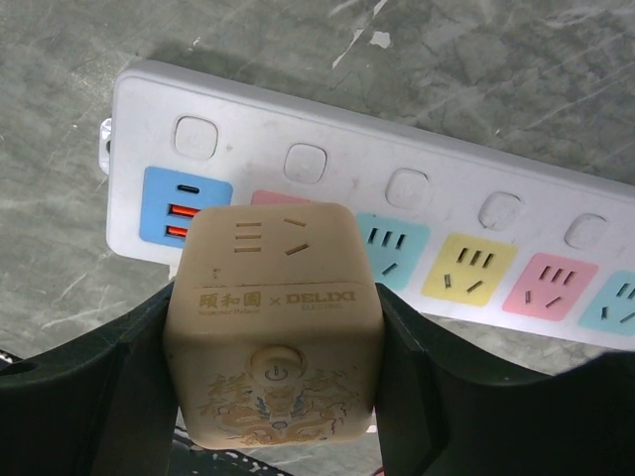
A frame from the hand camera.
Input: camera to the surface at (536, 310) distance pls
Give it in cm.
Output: 21.0
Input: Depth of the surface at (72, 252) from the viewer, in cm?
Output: 21.0
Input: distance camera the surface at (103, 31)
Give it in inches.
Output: 6.4
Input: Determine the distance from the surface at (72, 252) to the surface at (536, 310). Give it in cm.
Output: 23.0
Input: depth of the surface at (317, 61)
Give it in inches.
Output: 6.9
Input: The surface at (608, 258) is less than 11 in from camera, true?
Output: yes
